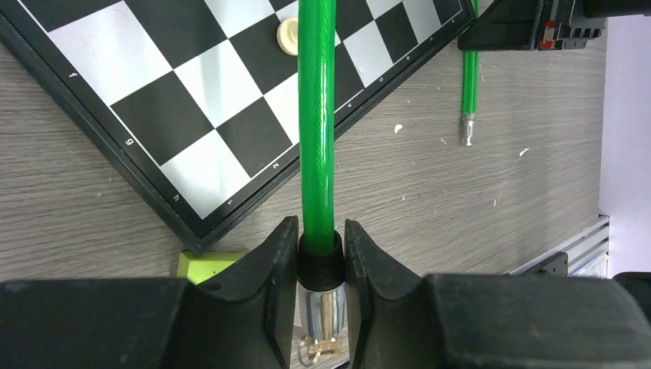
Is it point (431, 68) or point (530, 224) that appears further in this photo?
point (530, 224)

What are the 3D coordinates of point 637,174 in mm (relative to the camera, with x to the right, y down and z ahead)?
(546, -18, 575)

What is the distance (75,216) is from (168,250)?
4.9 centimetres

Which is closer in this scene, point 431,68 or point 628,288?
point 431,68

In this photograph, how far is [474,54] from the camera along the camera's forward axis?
334 millimetres

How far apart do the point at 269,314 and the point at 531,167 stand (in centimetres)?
46.5

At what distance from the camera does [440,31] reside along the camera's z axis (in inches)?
11.14

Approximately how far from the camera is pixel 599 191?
1.939ft

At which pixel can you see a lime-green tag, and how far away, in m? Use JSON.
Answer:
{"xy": [206, 264], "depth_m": 0.182}

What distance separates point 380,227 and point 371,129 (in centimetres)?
8.4

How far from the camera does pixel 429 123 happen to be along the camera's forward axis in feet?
1.031

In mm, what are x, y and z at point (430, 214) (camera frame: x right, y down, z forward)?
(103, 28, 326)

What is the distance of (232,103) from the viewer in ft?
0.612

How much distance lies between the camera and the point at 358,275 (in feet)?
0.276

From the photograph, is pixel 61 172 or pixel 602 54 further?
pixel 602 54

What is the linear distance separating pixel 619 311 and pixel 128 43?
192 millimetres

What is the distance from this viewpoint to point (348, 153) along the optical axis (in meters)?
0.262

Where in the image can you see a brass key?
(322,348)

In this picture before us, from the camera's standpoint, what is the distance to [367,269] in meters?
0.087
